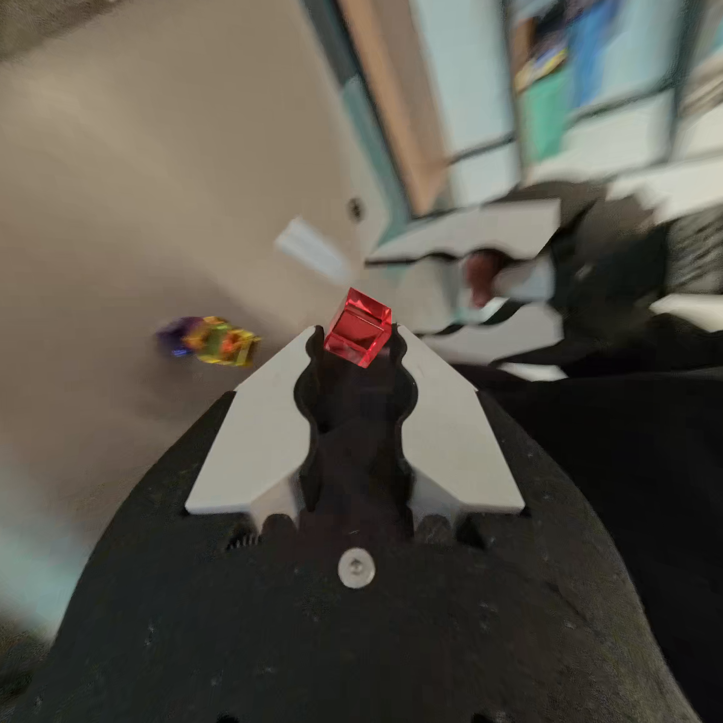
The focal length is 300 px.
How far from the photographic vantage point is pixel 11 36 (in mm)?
163

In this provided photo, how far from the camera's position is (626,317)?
0.553 feet

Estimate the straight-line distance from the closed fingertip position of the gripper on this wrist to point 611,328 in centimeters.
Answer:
14.0

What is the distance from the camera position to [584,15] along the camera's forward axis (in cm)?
122.0

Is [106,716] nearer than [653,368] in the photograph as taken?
Yes

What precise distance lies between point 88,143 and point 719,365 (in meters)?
0.511

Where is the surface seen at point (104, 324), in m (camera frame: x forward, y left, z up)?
(0.224, 0.190, 0.028)

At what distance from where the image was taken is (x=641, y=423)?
0.731 feet

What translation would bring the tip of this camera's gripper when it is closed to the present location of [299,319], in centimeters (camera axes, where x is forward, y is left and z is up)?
(22.3, 7.6, 3.8)

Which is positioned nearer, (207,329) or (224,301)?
(207,329)

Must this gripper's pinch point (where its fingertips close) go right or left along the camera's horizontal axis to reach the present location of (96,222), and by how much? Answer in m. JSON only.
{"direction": "left", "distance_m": 0.188}

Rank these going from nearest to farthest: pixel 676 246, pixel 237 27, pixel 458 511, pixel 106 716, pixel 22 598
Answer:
pixel 106 716, pixel 458 511, pixel 676 246, pixel 22 598, pixel 237 27

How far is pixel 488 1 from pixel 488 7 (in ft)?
0.062

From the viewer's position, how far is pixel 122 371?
0.771ft

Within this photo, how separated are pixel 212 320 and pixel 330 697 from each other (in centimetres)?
22.7

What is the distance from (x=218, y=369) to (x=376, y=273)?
149.7 centimetres

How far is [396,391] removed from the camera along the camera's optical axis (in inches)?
13.20

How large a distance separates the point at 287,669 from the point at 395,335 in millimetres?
104

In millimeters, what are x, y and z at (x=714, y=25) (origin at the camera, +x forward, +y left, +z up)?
(1177, -1369, 1304)

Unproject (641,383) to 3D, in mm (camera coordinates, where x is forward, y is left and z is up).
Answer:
(248, -229, -18)

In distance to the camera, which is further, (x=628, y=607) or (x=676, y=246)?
(x=676, y=246)

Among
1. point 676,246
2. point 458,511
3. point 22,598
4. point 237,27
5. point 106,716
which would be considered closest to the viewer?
point 106,716

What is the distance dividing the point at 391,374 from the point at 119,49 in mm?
343

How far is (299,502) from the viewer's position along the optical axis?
0.232 feet

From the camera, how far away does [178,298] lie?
0.862 ft

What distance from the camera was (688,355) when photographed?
27.5 centimetres

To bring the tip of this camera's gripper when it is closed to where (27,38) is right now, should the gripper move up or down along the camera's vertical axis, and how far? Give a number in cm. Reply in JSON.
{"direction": "up", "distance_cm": 17.2}
